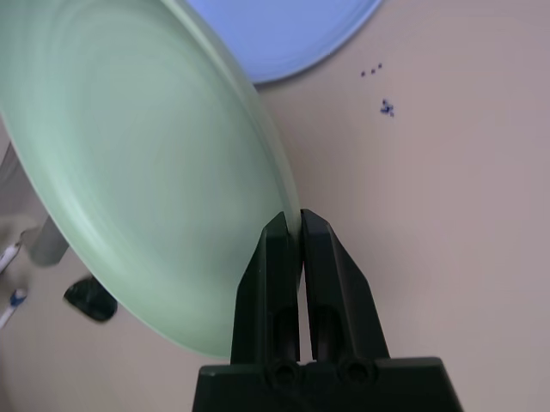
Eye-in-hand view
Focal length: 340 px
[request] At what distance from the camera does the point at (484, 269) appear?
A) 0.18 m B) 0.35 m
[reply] A
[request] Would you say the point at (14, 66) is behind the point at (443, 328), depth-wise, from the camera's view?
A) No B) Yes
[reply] A
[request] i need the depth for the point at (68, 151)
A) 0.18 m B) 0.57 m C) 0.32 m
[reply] A
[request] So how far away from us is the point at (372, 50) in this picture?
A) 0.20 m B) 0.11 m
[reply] A
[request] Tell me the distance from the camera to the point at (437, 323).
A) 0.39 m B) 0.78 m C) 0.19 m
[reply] C
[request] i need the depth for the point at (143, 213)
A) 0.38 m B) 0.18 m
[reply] B
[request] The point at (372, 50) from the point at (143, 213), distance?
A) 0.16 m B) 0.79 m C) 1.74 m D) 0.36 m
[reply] A
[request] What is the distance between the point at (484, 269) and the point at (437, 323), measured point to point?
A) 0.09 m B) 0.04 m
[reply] B
